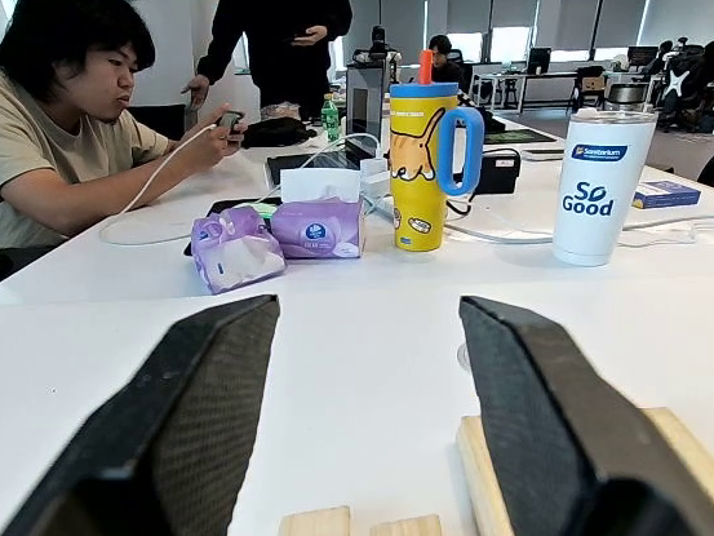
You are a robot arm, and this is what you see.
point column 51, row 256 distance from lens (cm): 57.4
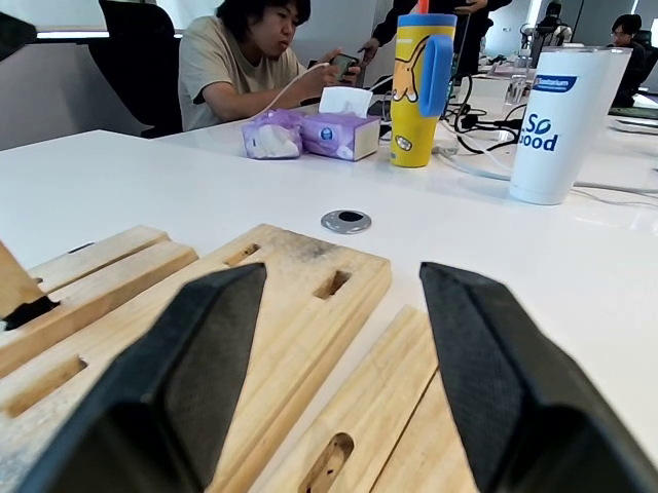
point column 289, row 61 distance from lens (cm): 116.1
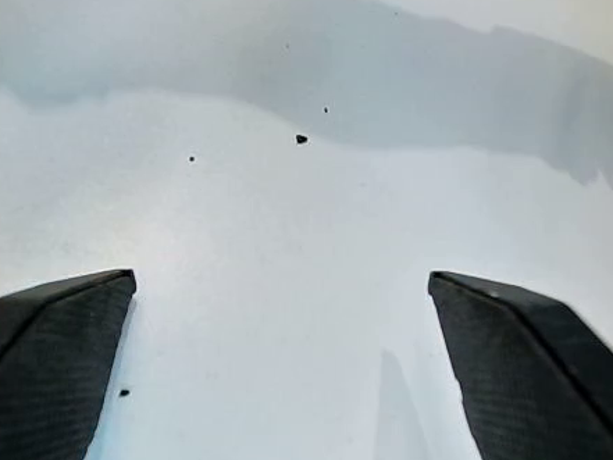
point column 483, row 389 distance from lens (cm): 8.0
